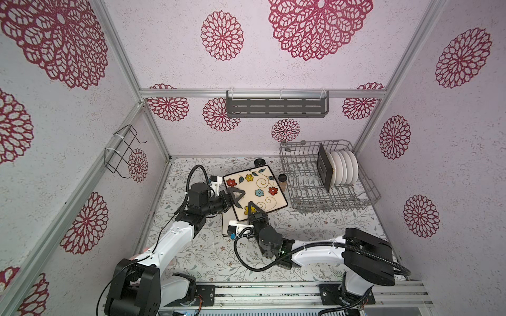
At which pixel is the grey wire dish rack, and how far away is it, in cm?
(306, 191), 106.2 cm
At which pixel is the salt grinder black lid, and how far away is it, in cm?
(258, 161), 104.5 cm
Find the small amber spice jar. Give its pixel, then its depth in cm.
(282, 177), 100.1 cm
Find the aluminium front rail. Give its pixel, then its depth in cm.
(200, 295), 74.6 cm
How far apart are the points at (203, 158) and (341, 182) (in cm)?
81.0
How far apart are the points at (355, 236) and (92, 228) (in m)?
0.844
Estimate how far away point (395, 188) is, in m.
0.928
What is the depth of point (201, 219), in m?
0.636
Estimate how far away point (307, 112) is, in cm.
96.4
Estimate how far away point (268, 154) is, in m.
1.268
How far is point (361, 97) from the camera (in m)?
0.991
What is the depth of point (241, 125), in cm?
111.7
